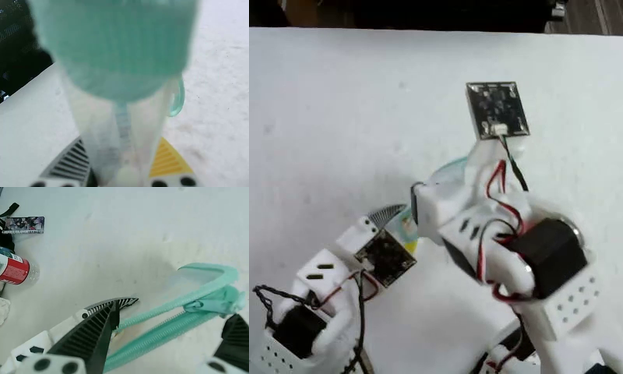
- How far is the point at (49, 88) from where the picture was taken?
- 38.1 cm
- depth from camera for the point at (231, 22)
- 31.9 cm
- Between the point at (23, 90) and the point at (10, 132), what's closest to the camera?
- the point at (10, 132)
- Compute the depth of the point at (191, 41) in camera coordinates.
- 32.1 cm
- If you measured straight from the point at (49, 88) to the point at (191, 41) with a ruler, what would you get?
- 30.1 cm
- Can you tell how far the point at (242, 15) is from the camera?
- 32.0 cm
- Estimate the distance from the camera to the point at (48, 158).
- 26.4 cm
